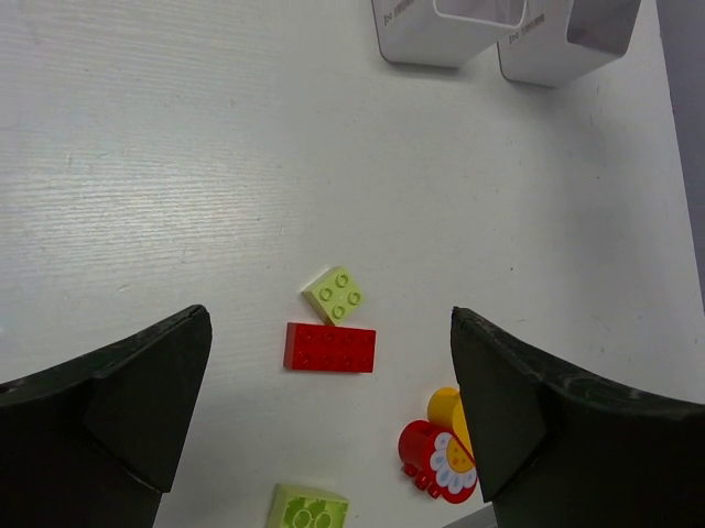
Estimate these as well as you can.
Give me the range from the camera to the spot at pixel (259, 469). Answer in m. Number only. 0.294
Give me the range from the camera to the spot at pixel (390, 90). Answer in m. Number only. 0.371
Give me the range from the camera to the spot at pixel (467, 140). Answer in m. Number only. 0.408
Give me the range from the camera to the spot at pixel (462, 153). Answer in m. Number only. 0.403
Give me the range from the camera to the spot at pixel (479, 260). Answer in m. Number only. 0.402
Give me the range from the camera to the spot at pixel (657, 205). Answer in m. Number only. 0.549
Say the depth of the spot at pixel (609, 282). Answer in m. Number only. 0.489
